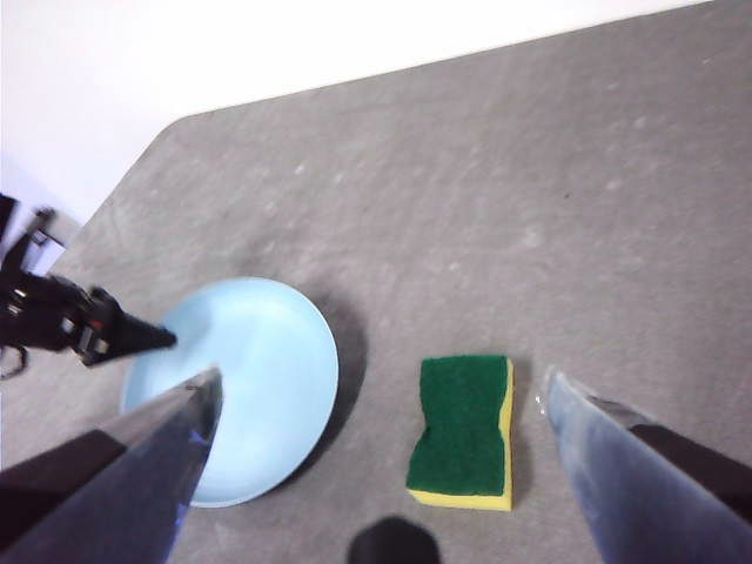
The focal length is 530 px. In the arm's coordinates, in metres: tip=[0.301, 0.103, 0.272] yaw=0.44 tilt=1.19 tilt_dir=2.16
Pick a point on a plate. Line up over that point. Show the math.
Plate: pixel (241, 388)
Where the gripper would land: below the image
Offset right in the image ≈ -0.243 m
Offset up in the image ≈ 0.215 m
Image right, in the arm's axes = (cos(yaw), sin(yaw)) = (cos(0.44), sin(0.44)) = (0.905, 0.426)
Image up, in the arm's axes = (-sin(yaw), cos(yaw)) = (-0.426, 0.905)
Move = offset right * image right + offset up * image up = -0.243 * (0.905, 0.426) + 0.215 * (-0.426, 0.905) = (-0.312, 0.091) m
Goal = tip + move = (0.301, 0.103) + (-0.312, 0.091) = (-0.011, 0.194) m
Length of the move = sqrt((-0.312)^2 + 0.091^2) = 0.325 m
Lined up before moving (within 0.02 m)? 0.325 >= 0.02, so no
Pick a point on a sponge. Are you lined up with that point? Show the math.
Sponge: pixel (462, 429)
Where the gripper would land: below the image
Offset right in the image ≈ -0.026 m
Offset up in the image ≈ 0.109 m
Image right, in the arm's axes = (cos(yaw), sin(yaw)) = (cos(0.44), sin(0.44)) = (0.905, 0.426)
Image up, in the arm's axes = (-sin(yaw), cos(yaw)) = (-0.426, 0.905)
Move = offset right * image right + offset up * image up = -0.026 * (0.905, 0.426) + 0.109 * (-0.426, 0.905) = (-0.070, 0.088) m
Goal = tip + move = (0.301, 0.103) + (-0.070, 0.088) = (0.231, 0.191) m
Length of the move = sqrt((-0.070)^2 + 0.088^2) = 0.112 m
Lined up (within 0.02 m)? 0.112 >= 0.02, so no
